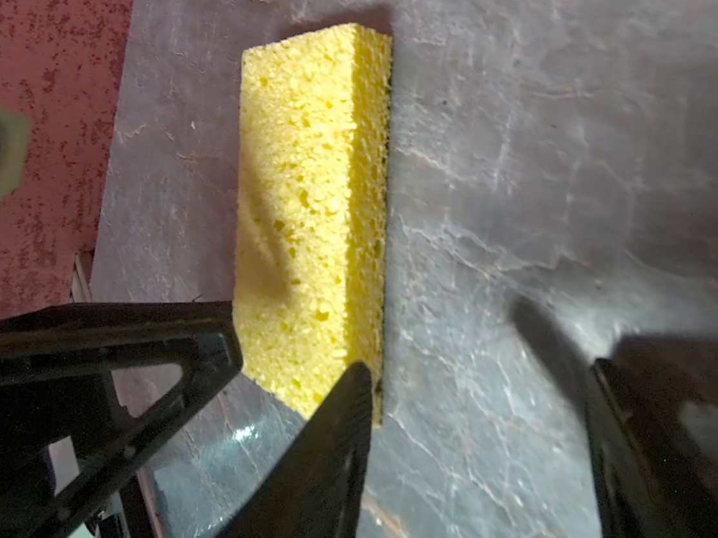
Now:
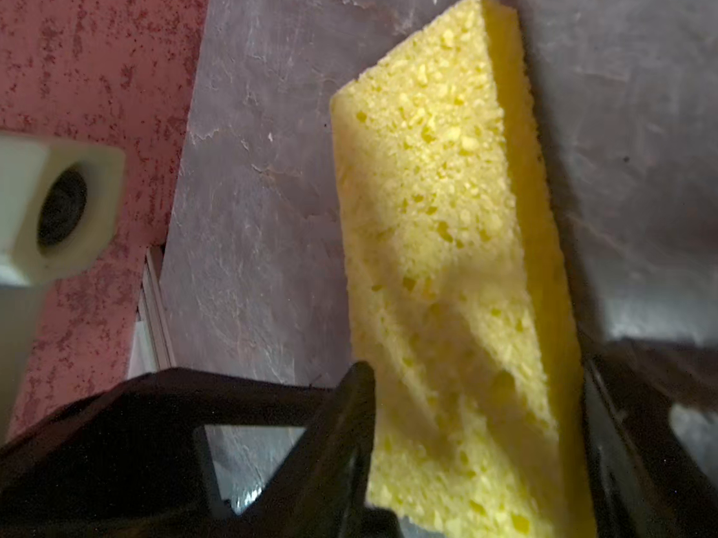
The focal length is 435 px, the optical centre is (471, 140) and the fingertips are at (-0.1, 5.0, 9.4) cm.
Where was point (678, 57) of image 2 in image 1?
[472, 26]
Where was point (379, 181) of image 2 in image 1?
[268, 141]
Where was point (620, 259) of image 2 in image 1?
[443, 176]
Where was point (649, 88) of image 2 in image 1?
[457, 49]
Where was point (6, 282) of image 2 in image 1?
out of view
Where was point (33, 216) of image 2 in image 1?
out of view
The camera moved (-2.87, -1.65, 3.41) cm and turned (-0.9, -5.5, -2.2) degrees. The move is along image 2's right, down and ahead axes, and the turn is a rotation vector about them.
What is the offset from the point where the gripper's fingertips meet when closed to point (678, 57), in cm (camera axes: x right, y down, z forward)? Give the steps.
Match in image 1: (472, 26)
Lens distortion: small
With the camera's turn undone = (472, 26) rotated by (0.9, 5.5, 2.2) degrees = (519, 19)
Shift in x = 519 − 678 = -159 px
Pixels from centre = 519 − 471 = 48 px
Depth = (focal length × move right − pixels from centre × move ahead) / shift = (435 × (-2.87) − 48 × 3.41) / (-159) = (-1248.45 − 163.68) / (-159) = -1412.13 / (-159) = 8.9 cm
Right of the camera = (x − centre x) × depth / focal length = (678 − 471) × 8.9 / 435 = 4.2 cm
Down from the camera = (y − centre y) × depth / focal length = (57 − 140) × 8.9 / 435 = -1.7 cm
Offset = (right, down, depth) − fingertips = (4.2, -1.7, 8.9) − (-0.1, 5.0, 9.4) = (4.3, -6.7, -0.5) cm
Between the fingers? no
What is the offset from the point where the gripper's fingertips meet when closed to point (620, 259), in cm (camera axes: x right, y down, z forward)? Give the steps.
Match in image 1: (443, 176)
Lens distortion: small
With the camera's turn undone = (443, 176) rotated by (0.9, 5.5, 2.2) degrees = (484, 169)
Shift in x = 484 − 620 = -136 px
Pixels from centre = 484 − 471 = 13 px
Depth = (focal length × move right − pixels from centre × move ahead) / shift = (435 × (-2.87) − 13 × 3.41) / (-136) = (-1248.45 − 44.33) / (-136) = -1292.78 / (-136) = 9.5 cm
Right of the camera ≈ 3.2 cm
Down from the camera ≈ 2.4 cm
Offset = (right, down, depth) − fingertips = (3.2, 2.4, 9.5) − (-0.1, 5.0, 9.4) = (3.3, -2.6, 0.1) cm
Between the fingers? no
